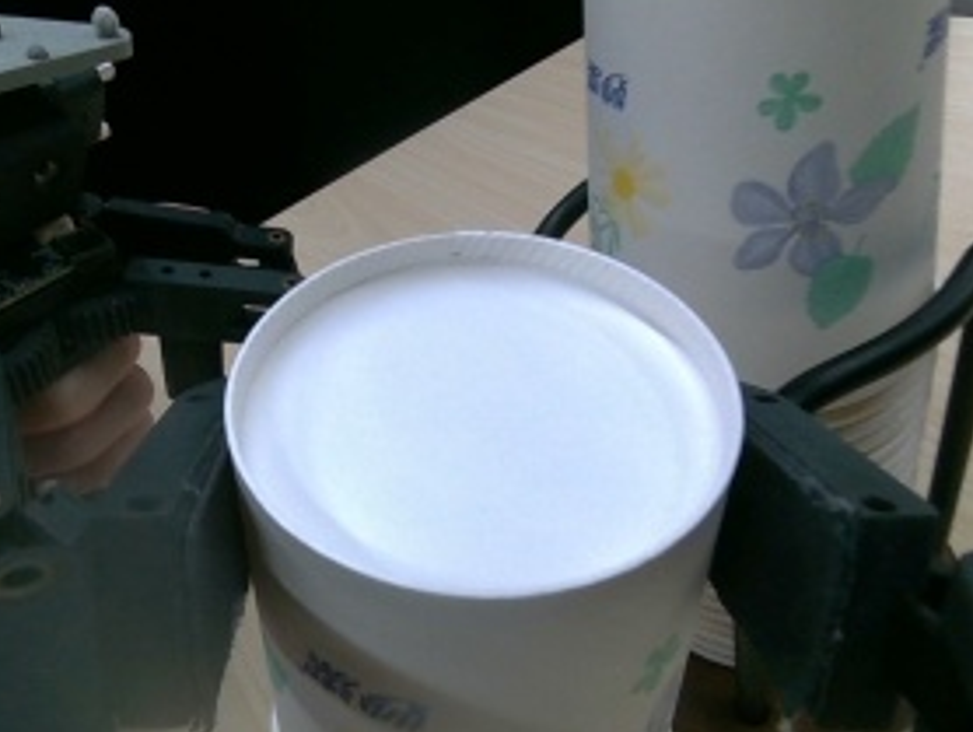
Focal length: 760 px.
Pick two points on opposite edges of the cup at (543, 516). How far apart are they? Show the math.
Physical size ~ 4.5 cm
Edge pixels: (250, 516), (719, 516)
Size in the image = 719 - 250 = 469 px
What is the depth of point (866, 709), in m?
0.074
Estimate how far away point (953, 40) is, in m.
0.418
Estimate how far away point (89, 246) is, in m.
0.197
